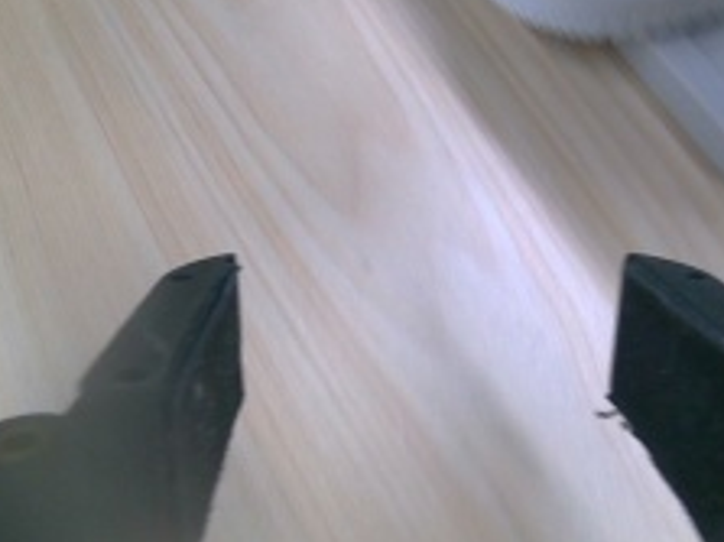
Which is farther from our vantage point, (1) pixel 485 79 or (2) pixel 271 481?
(1) pixel 485 79

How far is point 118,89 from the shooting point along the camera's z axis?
0.198 metres

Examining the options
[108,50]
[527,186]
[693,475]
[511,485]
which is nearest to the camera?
[693,475]

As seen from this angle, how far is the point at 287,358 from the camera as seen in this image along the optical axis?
16.9 cm

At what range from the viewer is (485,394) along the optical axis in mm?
161

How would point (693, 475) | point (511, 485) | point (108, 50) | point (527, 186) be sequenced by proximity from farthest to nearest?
1. point (108, 50)
2. point (527, 186)
3. point (511, 485)
4. point (693, 475)

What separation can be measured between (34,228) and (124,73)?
51mm

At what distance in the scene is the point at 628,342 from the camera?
0.315ft

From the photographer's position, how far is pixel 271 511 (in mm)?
159

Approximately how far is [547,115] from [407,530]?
0.108 meters

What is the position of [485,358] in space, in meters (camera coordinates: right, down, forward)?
(0.029, 0.020, 0.164)

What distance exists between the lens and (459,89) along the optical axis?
0.611ft

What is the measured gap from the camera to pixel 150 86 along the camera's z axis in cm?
19.7

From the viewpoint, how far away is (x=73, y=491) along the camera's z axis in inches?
2.46

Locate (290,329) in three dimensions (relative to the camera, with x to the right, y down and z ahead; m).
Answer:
(-0.017, 0.014, 0.171)

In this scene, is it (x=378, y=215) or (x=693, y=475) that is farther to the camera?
(x=378, y=215)

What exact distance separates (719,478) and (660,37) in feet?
0.438

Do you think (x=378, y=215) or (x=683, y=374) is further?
(x=378, y=215)

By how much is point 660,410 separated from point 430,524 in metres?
0.080

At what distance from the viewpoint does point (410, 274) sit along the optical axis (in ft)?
0.564

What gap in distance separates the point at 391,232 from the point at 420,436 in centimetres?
5.0

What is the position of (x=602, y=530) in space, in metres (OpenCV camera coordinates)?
(0.051, 0.055, 0.150)

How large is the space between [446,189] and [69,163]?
4.03 inches
